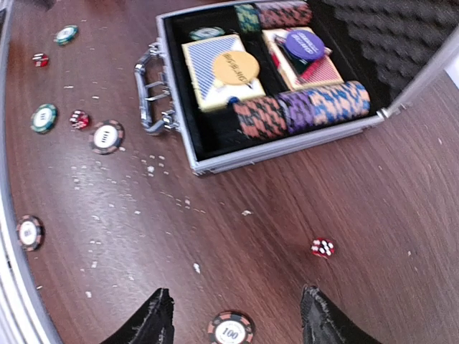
(1) Would you say the red die at [323, 247] is less than 6cm from the gripper's fingertips?
Solution: Nope.
(2) how much to move the arm left or right and up or down so it lines up with the yellow disc at [234, 67]
Answer in cm. Roughly is fine.
Solution: 0 to the left, 9 up
(3) How far in the gripper's pointing direction does the yellow disc at [234, 67] lie beyond the fingertips? Answer in cm. Roughly is fine. Number only.
Solution: 19
(4) Would you say the chip at [105, 140] is left or right of the gripper?
Solution: left
(5) After going 9.9cm forward, am I still short of the chip at [105, 140]?
Solution: Yep.
